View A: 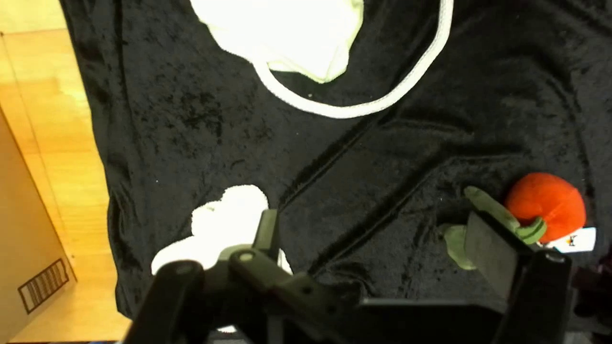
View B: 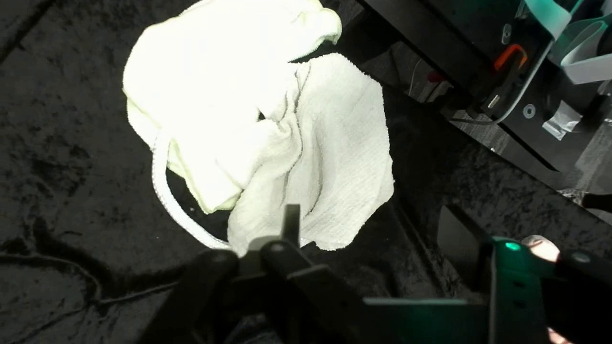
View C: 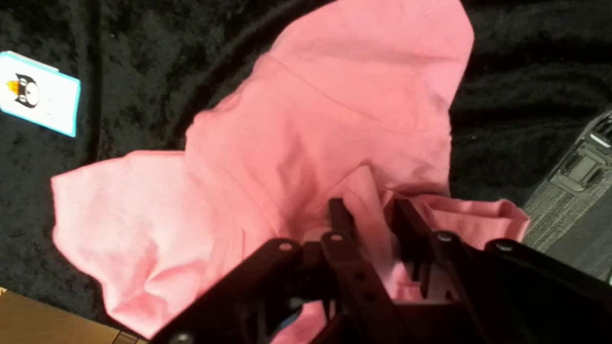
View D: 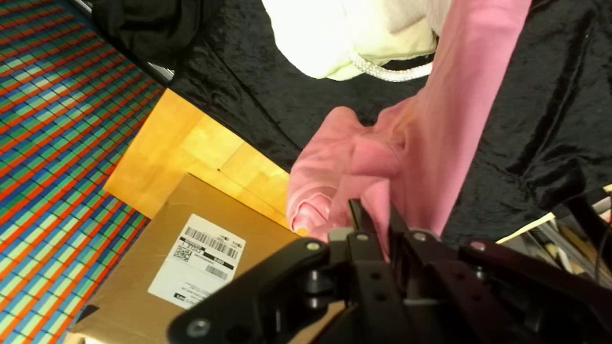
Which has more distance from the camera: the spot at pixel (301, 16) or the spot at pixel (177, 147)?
The spot at pixel (177, 147).
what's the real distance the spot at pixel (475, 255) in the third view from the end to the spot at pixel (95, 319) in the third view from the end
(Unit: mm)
430 millimetres.
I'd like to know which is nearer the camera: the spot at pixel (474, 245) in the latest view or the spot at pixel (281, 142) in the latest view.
The spot at pixel (474, 245) in the latest view.
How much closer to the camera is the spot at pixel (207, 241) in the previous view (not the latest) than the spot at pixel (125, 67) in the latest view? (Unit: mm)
1227 millimetres.
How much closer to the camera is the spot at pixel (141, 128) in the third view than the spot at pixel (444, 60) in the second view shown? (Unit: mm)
253 millimetres.
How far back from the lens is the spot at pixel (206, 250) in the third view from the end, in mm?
417 millimetres.
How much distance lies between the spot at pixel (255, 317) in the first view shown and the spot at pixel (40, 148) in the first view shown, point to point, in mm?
495 millimetres.
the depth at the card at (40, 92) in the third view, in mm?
186 millimetres.
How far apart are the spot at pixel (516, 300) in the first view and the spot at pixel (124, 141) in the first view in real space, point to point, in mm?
475 millimetres.
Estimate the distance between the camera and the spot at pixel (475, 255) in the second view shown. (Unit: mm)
132 millimetres.
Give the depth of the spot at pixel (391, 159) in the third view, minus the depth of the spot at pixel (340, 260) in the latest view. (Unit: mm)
32 millimetres.
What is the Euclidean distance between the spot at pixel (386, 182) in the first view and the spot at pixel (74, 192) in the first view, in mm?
426 millimetres.
